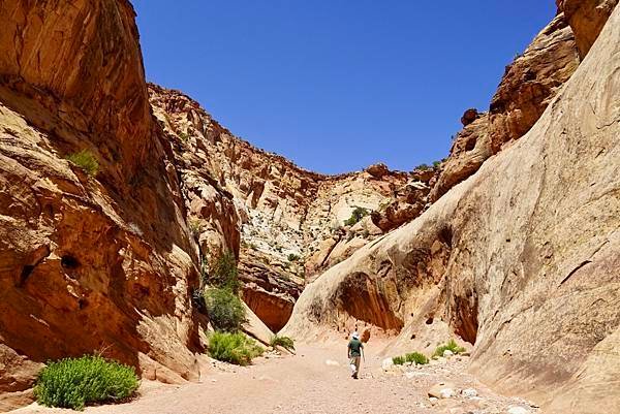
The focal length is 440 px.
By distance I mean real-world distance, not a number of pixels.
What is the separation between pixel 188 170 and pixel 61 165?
22778 millimetres

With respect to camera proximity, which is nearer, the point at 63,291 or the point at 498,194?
the point at 63,291

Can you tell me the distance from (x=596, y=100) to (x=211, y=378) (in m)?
12.5

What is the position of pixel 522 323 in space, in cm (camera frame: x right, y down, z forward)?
(466, 256, 966)

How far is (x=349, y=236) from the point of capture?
5181cm

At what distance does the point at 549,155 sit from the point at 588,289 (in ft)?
18.0

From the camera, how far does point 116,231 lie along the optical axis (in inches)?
482

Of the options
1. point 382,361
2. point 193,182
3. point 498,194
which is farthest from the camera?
point 193,182

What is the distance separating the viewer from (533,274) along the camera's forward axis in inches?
411

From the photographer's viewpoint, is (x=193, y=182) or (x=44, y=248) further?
(x=193, y=182)

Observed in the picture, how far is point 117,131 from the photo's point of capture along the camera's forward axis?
16812mm

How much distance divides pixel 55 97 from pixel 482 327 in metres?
15.0

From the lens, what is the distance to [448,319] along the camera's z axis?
19.0 metres

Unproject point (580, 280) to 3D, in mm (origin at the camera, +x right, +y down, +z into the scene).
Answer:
(4972, 1350, 8094)

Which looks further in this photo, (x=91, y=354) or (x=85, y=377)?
(x=91, y=354)

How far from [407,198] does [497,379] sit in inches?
1269

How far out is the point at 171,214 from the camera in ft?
65.4

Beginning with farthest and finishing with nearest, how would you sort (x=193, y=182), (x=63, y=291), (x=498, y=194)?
(x=193, y=182)
(x=498, y=194)
(x=63, y=291)

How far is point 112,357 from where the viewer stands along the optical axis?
401 inches

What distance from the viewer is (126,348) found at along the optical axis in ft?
35.5

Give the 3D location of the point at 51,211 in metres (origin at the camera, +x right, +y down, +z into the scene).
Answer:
(-5.90, 0.09, 10.03)

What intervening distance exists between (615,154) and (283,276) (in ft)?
149

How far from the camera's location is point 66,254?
1025 centimetres
